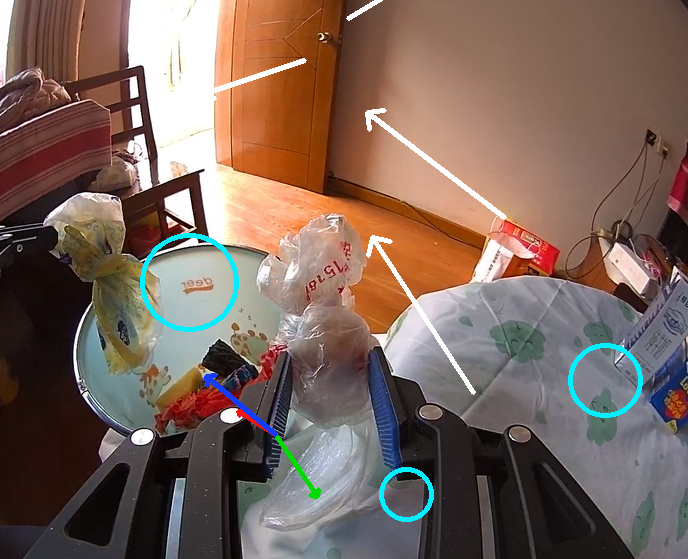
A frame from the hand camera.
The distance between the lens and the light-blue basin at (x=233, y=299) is 34.0 centimeters.
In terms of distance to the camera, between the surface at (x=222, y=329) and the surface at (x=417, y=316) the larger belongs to the surface at (x=222, y=329).
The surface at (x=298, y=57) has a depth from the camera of 135.4 centimeters.
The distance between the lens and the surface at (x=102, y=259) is 15.7 centimeters.
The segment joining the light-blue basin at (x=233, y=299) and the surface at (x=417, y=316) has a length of 21.1 centimeters.
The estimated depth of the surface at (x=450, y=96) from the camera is 124.4 centimeters.
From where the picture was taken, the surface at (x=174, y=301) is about 30.8 centimeters away.
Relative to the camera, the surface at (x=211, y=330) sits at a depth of 35.9 centimeters.
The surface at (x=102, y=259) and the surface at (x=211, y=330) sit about 21.8 centimeters from each other.
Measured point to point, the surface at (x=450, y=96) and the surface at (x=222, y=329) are 148.8 centimeters apart.
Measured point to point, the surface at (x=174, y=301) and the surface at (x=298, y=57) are 165.1 centimeters apart.
